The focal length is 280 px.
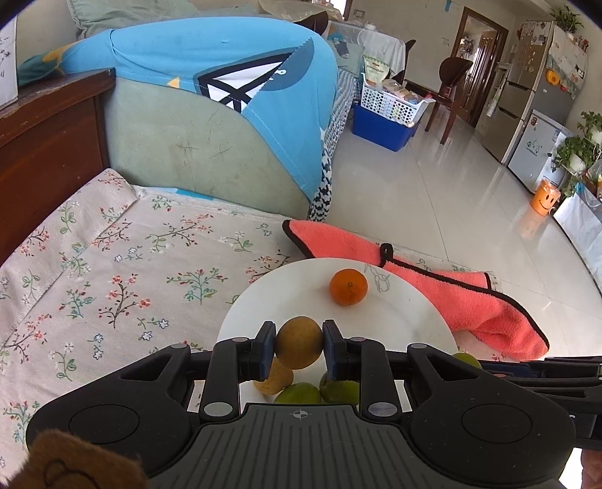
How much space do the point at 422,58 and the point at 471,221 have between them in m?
3.560

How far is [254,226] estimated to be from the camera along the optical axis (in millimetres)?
330

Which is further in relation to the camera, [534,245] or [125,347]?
[534,245]

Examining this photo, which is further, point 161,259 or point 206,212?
point 206,212

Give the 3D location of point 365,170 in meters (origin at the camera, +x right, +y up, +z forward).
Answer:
(0.300, 0.424, 1.261)

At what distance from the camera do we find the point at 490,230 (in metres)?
1.139

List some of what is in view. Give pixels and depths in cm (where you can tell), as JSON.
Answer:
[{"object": "pink towel", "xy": [451, 297], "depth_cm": 24.6}, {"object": "brown-yellow round fruit", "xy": [299, 342], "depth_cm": 12.9}, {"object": "wooden cabinet", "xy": [41, 143]}, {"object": "blue cushion", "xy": [210, 82], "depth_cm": 25.6}, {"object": "orange", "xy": [348, 286], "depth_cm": 23.6}, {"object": "white plate", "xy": [399, 319], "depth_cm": 24.5}]

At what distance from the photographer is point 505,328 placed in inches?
9.26

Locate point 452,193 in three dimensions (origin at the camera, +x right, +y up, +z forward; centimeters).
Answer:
(80.8, 35.7, 131.9)

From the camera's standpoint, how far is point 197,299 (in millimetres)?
241

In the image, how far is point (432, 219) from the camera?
1.065 metres

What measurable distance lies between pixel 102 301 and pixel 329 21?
236.1 cm

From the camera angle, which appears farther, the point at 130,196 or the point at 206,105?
the point at 130,196

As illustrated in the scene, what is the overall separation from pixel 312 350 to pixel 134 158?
1.223 feet

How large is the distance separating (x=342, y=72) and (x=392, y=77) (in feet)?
3.035

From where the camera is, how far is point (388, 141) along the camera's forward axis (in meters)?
1.534

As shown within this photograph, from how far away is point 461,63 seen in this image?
1.572 m

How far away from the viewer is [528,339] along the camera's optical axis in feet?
0.736
